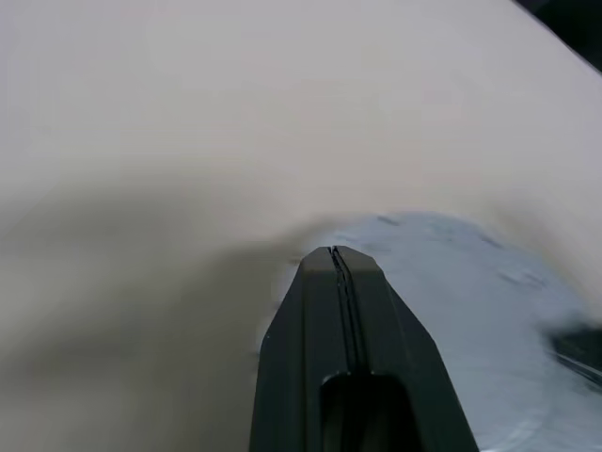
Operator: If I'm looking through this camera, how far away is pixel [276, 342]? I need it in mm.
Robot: Around 63 millimetres.
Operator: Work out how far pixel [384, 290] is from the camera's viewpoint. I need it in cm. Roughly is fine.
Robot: The camera is 7 centimetres from pixel [384, 290].
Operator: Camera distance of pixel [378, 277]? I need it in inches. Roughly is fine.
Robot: It's about 3 inches away.
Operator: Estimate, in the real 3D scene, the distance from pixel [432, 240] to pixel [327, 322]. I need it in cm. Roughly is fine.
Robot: That's roughly 7 centimetres.
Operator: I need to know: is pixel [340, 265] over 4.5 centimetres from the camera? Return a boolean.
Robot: true
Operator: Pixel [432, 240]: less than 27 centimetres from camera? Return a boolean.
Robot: true
